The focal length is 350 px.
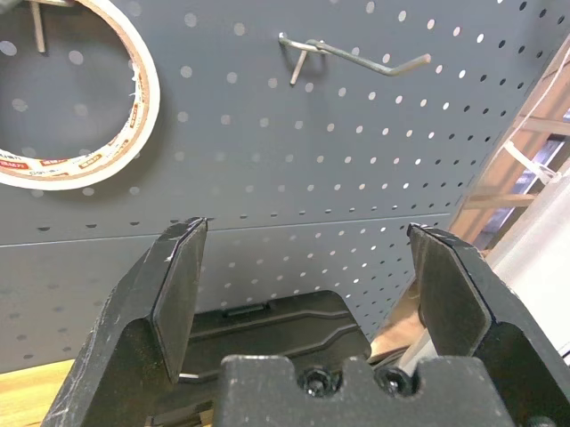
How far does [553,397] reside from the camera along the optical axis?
65 mm

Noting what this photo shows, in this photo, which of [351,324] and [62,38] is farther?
[351,324]

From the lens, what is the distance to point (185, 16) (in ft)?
0.539

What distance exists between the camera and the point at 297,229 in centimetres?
27.1

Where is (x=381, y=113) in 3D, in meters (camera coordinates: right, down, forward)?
(0.068, -0.065, 0.240)

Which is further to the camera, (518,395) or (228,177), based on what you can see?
(228,177)

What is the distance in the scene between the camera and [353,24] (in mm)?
198

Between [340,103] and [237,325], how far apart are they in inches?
7.44

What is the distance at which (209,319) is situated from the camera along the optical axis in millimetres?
286

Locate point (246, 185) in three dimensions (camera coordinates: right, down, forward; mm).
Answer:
(-23, -16, 230)

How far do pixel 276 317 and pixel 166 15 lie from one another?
9.18 inches

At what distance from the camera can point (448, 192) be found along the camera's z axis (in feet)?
1.045

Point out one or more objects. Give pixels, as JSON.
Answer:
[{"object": "bare metal hook", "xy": [352, 57]}]

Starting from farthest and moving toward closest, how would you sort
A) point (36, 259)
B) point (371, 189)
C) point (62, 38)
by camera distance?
1. point (371, 189)
2. point (36, 259)
3. point (62, 38)

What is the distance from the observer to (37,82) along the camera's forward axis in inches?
5.89

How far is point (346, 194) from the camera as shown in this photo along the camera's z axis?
27.1 cm

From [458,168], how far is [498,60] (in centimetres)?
8.8

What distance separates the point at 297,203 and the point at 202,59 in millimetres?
117
